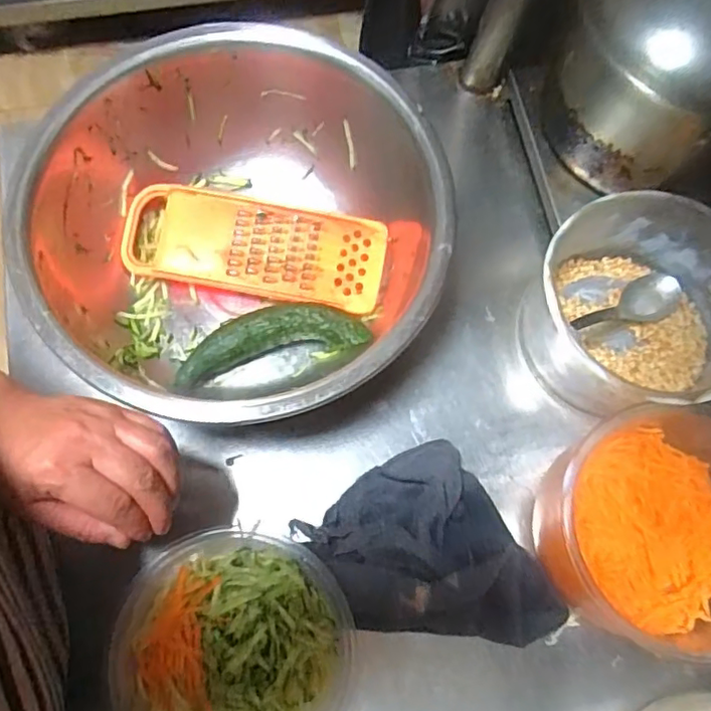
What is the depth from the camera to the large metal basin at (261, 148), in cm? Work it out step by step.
Edge pixels: (1, 226), (455, 223)
Actual size across the line of sight ≈ 38.7 cm
Apparent size = sqrt((455 - 1)^2 + (226 - 223)^2) = 454 px
Focal length ≈ 590 px
Depth = focal length * actual size / apparent size = 590 * 38.7 / 454 = 50.3 cm
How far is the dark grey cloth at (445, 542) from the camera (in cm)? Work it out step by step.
Edge pixels: (395, 456), (524, 647)
Actual size across the line of sight ≈ 18.1 cm
Apparent size = sqrt((524 - 395)^2 + (647 - 456)^2) = 230 px
Depth = focal length * actual size / apparent size = 590 * 18.1 / 230 = 46.4 cm
